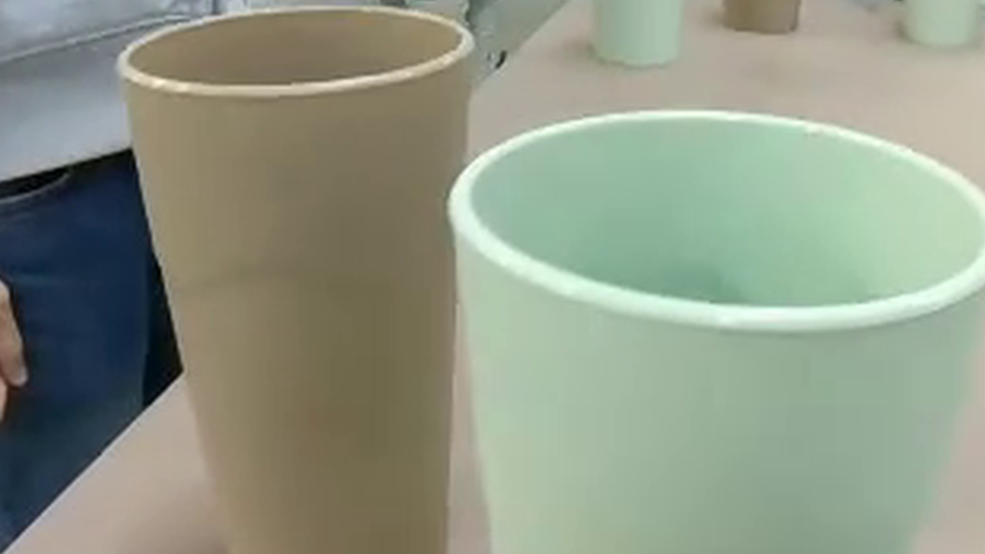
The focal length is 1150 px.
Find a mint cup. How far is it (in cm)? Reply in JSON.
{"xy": [701, 371], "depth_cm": 14.4}
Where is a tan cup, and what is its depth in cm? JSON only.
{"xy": [299, 134], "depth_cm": 23.9}
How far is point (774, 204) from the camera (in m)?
0.215
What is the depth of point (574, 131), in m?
0.207
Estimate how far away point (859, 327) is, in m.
0.140
